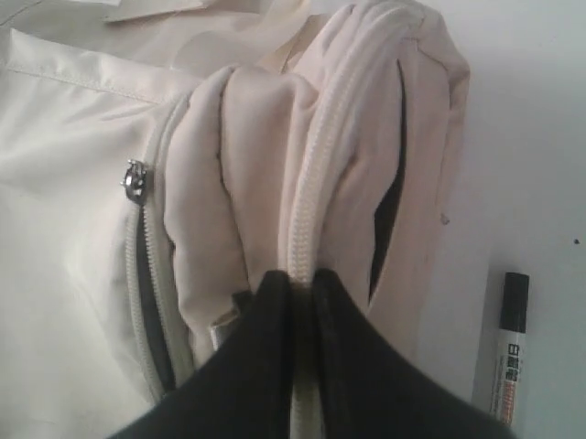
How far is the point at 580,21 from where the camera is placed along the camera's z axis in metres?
0.314

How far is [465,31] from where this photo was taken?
1.092 ft

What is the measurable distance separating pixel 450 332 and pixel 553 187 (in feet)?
0.371

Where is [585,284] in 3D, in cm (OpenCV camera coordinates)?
(17.3, 5.0, 26.8)

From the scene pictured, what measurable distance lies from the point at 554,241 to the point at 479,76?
124 mm

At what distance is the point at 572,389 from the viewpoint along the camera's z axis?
0.842 ft

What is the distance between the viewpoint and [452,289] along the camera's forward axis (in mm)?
285

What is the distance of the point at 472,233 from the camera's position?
29.1 centimetres

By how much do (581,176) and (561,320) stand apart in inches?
3.59

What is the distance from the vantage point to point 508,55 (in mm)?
320

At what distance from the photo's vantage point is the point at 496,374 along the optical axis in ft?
0.866

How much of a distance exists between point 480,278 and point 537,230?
46 mm

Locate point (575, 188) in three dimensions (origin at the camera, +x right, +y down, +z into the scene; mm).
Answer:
(177, -7, 285)

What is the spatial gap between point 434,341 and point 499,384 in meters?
0.041

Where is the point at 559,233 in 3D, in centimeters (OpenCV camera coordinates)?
(16.4, 2.1, 27.9)

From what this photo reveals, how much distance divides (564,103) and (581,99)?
1.1cm

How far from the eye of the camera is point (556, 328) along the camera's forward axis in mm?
266

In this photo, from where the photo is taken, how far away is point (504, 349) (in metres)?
0.266
